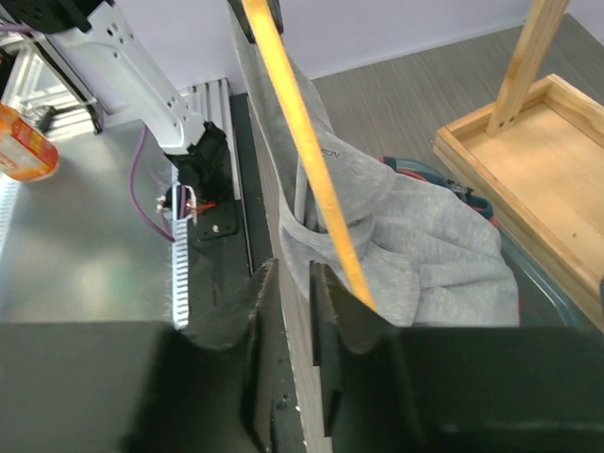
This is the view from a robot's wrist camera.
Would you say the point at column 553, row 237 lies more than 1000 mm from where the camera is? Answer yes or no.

no

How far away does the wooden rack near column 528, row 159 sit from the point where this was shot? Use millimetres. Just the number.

603

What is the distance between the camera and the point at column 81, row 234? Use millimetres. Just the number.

679

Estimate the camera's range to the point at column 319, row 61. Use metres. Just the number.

0.833

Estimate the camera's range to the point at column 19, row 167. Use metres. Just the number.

0.718

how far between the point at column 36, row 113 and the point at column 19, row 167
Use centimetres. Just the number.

22.3

